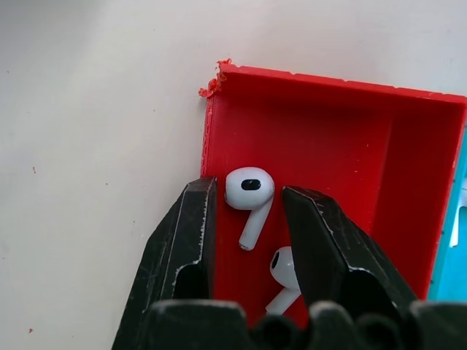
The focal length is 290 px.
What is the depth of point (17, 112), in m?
0.100
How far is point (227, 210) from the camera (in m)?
0.106
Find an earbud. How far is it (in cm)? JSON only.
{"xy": [249, 185], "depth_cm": 9.6}
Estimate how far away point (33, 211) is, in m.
0.105
